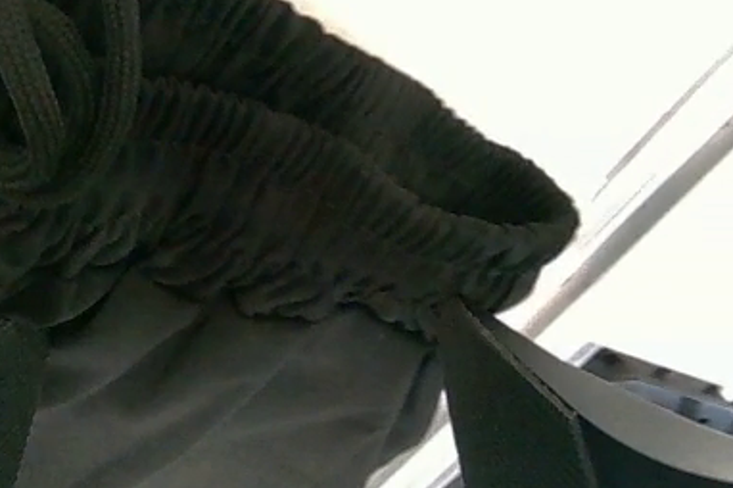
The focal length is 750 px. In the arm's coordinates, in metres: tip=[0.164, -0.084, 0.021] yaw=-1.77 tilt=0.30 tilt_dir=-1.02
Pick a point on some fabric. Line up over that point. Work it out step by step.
Fabric: pixel (236, 287)
Spot straight below the gripper: (238, 308)
Error right in the picture ≈ -0.001 m
Error up in the picture ≈ 0.010 m
Picture right, in the arm's axes = (cos(yaw), sin(yaw)) = (cos(-1.77), sin(-1.77)) = (-0.198, -0.980)
Picture up, in the arm's axes = (-sin(yaw), cos(yaw)) = (0.980, -0.198)
Move = error right · picture right + error up · picture up = -0.001 · (-0.198, -0.980) + 0.010 · (0.980, -0.198) = (0.010, -0.001) m
Target = tip + move = (0.164, -0.084) + (0.010, -0.001) = (0.174, -0.085) m
Length of the move = √(0.010² + (-0.001)²) = 0.010 m
Lined up already (within 0.02 m)? 0.010 < 0.02, so yes
